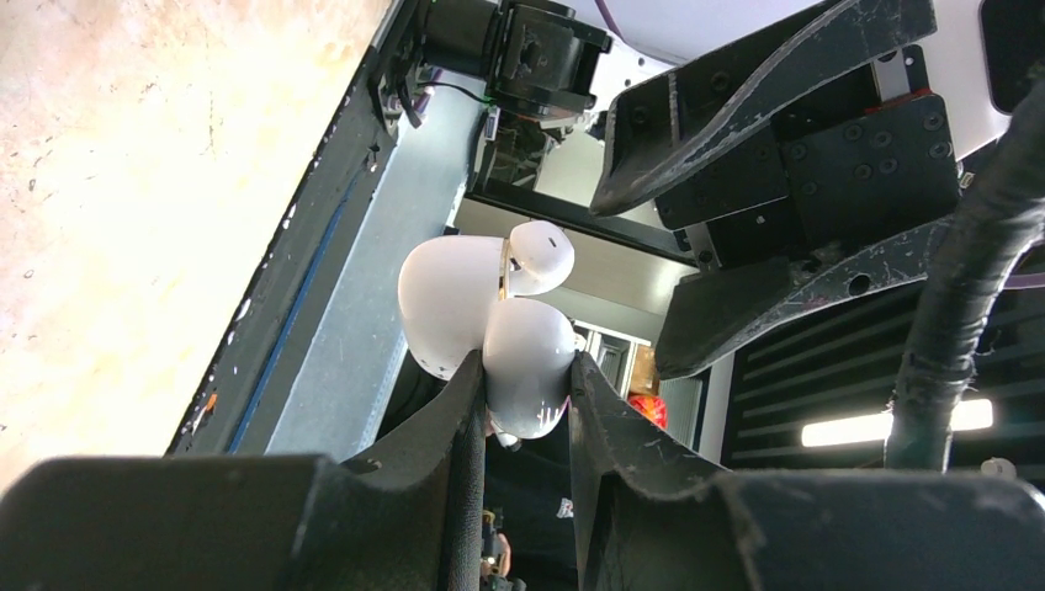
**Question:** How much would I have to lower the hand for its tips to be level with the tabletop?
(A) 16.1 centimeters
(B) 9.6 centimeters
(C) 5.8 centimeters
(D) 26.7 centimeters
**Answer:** A

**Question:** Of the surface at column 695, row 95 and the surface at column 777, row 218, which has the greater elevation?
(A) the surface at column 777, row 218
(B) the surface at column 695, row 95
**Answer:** A

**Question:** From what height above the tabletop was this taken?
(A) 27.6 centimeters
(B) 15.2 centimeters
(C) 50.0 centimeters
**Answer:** B

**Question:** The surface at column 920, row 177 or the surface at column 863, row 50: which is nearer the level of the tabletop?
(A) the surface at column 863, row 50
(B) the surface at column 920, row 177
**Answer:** A

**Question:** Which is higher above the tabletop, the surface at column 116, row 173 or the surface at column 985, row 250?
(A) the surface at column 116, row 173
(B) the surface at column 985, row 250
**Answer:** B

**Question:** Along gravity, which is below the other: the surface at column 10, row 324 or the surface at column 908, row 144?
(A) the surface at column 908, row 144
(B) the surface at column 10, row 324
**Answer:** B

